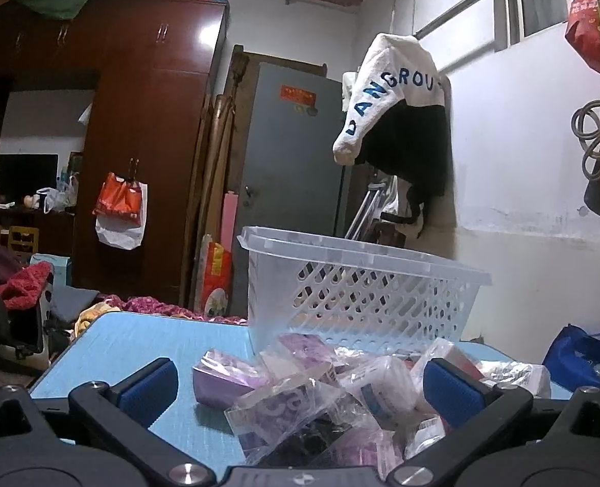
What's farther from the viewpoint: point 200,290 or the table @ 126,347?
Point 200,290
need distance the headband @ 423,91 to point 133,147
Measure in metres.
Can't see any headband
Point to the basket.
365,296
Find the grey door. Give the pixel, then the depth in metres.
290,148, 2.82 m
